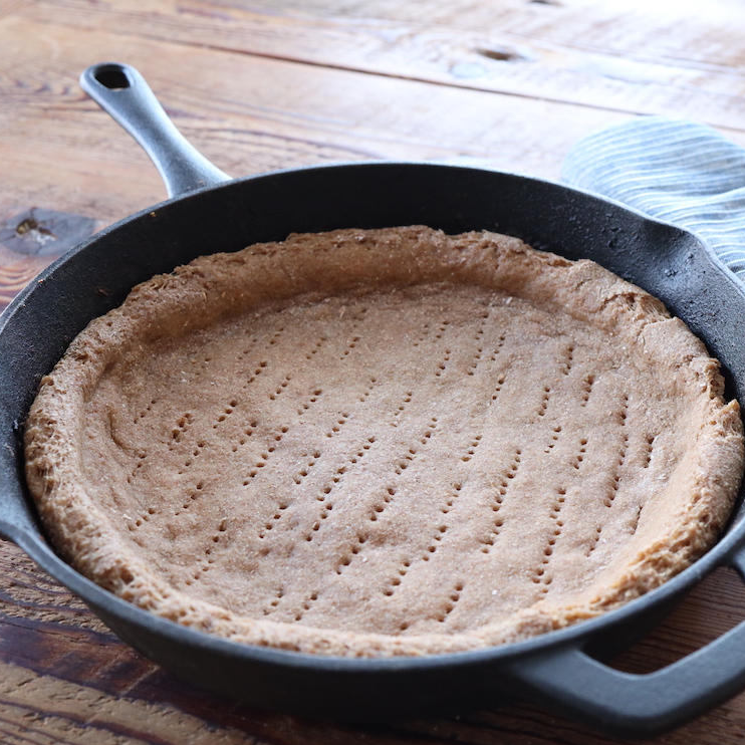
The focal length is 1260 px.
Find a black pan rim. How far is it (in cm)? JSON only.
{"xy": [361, 666], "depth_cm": 38.0}
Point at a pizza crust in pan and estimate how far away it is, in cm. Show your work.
Location: (382, 443)
Edges: (30, 448), (738, 439)
Size in the image = √((738 - 30)² + (448 - 439)²) = 708 px
Actual size ≈ 29.5 cm
Distance from the camera = focal length × actual size / size in the image = 1260 × 29.5 / 708 = 52.5 cm
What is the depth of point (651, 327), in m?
0.556
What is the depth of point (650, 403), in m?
0.545
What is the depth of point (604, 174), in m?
0.639
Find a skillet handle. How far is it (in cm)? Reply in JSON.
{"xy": [683, 677], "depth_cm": 38.1}
